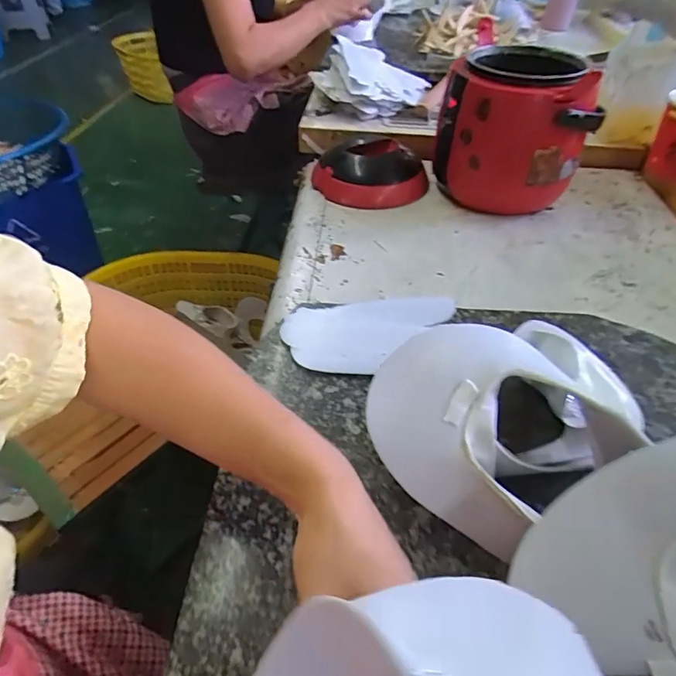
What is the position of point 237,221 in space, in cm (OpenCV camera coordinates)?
(-40.5, -47.1, 189.3)

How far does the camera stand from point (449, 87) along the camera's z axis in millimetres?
566

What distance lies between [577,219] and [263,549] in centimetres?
55.5

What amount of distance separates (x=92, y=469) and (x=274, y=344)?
0.39 meters

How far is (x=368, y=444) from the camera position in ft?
1.15

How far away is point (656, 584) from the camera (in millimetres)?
207

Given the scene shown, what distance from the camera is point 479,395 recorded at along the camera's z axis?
0.935 feet

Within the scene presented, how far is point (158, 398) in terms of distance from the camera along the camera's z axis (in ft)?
0.92

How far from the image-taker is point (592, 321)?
1.454 ft

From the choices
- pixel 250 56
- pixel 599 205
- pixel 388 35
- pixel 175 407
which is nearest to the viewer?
pixel 175 407

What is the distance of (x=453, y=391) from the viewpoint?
0.952 feet

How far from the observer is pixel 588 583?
0.22 meters

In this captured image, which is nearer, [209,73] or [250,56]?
[250,56]

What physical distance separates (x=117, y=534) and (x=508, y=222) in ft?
3.33

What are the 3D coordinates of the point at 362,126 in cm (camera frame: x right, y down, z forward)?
(3.8, -33.1, 73.2)

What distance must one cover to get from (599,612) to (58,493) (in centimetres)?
61.6

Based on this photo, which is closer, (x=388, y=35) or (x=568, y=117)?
(x=568, y=117)

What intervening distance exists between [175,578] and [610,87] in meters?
1.20

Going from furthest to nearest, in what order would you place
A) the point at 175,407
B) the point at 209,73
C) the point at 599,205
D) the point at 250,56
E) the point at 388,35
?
the point at 388,35, the point at 209,73, the point at 250,56, the point at 599,205, the point at 175,407

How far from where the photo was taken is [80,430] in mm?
668

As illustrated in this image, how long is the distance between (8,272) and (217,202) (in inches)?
72.31

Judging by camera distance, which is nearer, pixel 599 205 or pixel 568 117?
pixel 568 117

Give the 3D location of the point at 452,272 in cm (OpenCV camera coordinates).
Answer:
(13.0, -7.5, 53.3)
